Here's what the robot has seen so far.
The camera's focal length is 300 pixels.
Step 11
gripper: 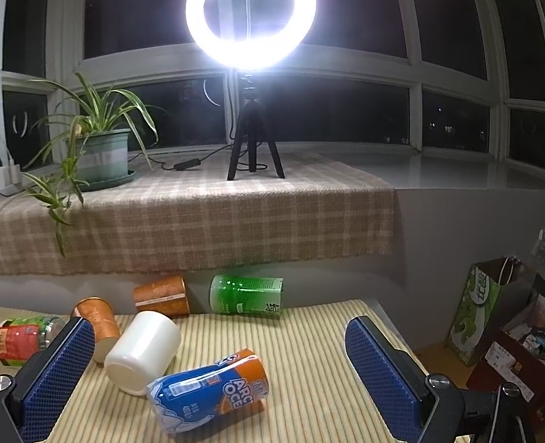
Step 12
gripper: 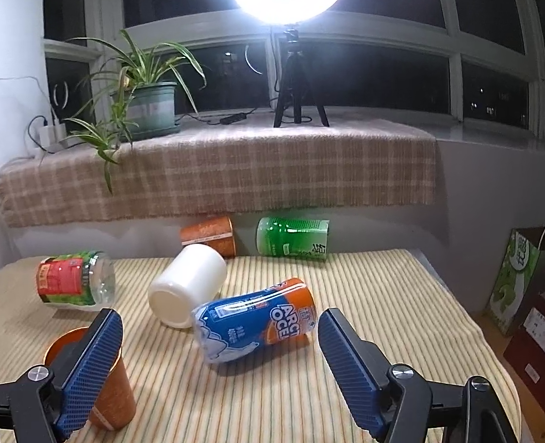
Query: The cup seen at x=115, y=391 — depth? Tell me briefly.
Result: About 7.4 inches from the camera.
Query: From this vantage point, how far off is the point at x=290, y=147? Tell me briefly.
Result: Approximately 18.6 inches.
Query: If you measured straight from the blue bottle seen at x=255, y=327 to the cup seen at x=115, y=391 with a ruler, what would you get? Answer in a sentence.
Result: It's about 5.6 inches.
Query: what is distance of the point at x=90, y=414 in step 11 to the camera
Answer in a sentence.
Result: Its depth is about 9.8 inches.
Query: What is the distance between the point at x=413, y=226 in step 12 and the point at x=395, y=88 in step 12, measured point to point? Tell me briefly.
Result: Around 36.2 inches.
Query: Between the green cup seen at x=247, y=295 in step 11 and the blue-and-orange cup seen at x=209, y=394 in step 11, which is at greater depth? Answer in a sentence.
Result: The green cup is further.
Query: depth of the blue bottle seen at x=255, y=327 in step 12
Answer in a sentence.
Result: The camera is 10.8 inches from the blue bottle seen at x=255, y=327 in step 12.
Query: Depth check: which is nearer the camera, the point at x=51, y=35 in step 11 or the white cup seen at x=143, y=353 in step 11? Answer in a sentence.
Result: The white cup seen at x=143, y=353 in step 11 is nearer.
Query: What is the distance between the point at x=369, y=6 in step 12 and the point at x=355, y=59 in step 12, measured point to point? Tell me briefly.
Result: roughly 11.2 inches
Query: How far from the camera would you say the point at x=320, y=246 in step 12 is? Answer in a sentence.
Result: The point at x=320, y=246 in step 12 sits about 18.0 inches away.
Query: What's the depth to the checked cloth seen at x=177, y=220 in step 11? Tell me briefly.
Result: Close to 17.9 inches.
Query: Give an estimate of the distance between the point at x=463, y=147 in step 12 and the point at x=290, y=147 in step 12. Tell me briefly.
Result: Estimated: 13.7 inches.
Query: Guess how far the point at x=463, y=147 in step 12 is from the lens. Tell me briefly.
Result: 19.0 inches, roughly.
